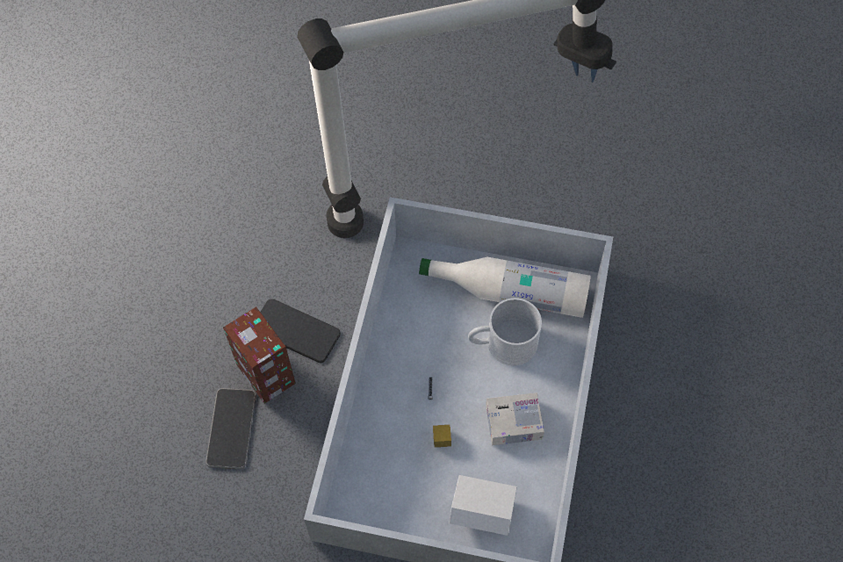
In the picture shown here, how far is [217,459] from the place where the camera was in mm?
2007

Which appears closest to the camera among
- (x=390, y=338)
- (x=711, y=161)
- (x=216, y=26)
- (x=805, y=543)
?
(x=805, y=543)

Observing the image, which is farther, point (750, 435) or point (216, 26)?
point (216, 26)

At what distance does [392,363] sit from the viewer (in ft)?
6.864

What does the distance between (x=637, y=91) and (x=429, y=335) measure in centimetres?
67.7

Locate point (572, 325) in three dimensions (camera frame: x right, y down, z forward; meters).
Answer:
(0.269, 0.079, 2.123)

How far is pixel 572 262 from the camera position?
7.083 feet

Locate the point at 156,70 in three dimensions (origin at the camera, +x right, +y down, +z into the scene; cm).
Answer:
(-53.5, -42.5, 240.3)

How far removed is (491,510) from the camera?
1903 mm

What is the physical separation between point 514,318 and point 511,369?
0.094 metres

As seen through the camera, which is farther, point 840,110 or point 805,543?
point 840,110

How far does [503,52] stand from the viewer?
7.925ft

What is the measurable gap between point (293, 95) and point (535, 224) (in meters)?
0.601

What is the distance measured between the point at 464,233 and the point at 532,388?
1.010ft

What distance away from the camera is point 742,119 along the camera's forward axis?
91.78 inches

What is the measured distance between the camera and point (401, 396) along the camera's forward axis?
6.769ft

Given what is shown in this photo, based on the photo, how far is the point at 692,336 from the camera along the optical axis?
211.4 centimetres
